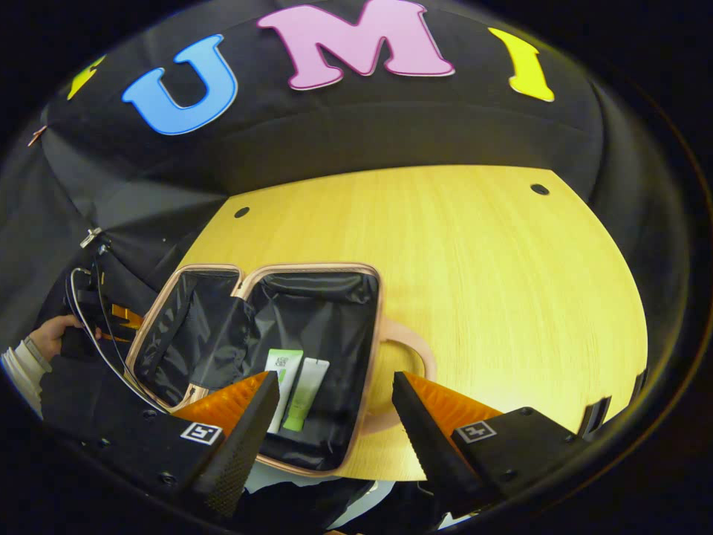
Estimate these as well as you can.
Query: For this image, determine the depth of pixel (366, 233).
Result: 505 mm
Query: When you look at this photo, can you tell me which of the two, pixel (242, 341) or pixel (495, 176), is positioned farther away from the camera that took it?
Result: pixel (495, 176)
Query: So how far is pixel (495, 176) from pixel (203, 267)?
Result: 789 mm
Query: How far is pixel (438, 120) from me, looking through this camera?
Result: 467 mm
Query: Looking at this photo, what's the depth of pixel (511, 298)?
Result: 321 mm
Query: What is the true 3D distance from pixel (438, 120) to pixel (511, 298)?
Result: 492 mm
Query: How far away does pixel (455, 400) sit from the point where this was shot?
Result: 100 mm
